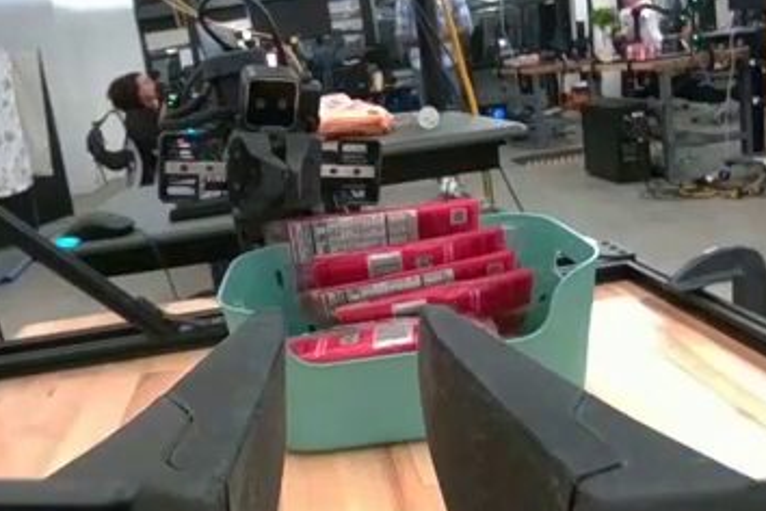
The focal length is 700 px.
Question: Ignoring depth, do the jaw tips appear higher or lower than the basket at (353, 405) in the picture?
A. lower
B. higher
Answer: B

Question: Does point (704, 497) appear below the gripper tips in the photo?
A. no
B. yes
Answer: B

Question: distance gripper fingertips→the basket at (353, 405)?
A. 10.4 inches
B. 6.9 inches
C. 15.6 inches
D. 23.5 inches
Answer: C

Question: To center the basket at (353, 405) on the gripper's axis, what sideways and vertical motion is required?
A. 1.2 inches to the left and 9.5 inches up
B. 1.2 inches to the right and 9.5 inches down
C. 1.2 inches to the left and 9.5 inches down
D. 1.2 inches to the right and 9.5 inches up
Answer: B

